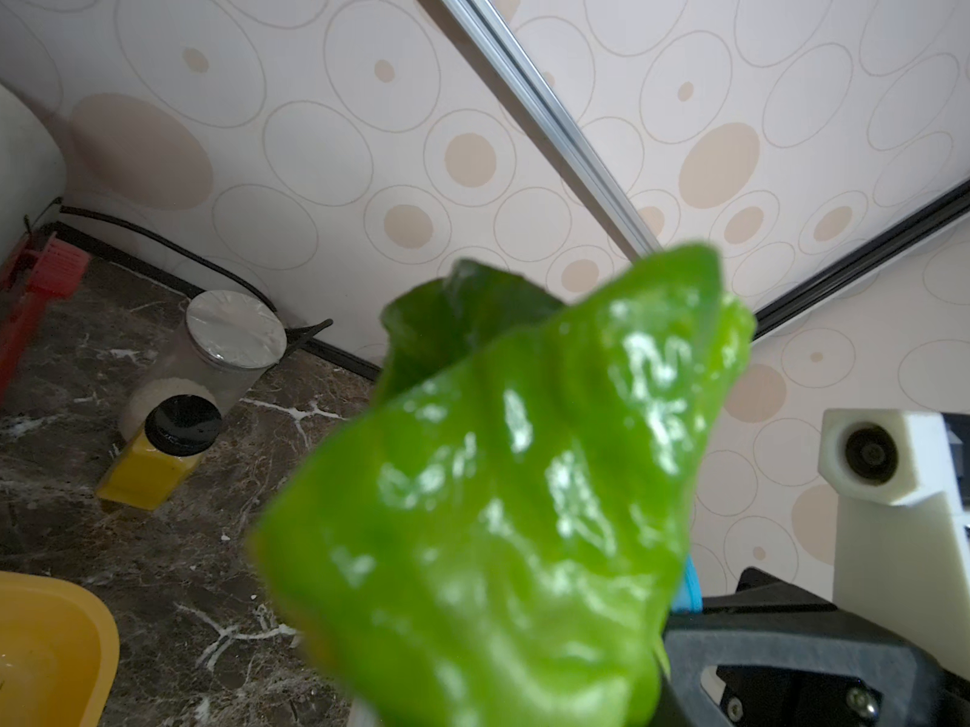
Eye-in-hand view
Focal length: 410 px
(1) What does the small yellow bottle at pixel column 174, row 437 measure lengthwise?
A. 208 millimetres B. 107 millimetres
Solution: B. 107 millimetres
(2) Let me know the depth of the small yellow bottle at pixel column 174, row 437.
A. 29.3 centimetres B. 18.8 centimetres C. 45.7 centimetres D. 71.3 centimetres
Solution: A. 29.3 centimetres
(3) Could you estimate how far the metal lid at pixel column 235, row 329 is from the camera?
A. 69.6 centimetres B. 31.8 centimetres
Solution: B. 31.8 centimetres
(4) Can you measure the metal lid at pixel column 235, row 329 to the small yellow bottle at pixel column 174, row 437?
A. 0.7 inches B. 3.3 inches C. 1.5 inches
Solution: B. 3.3 inches
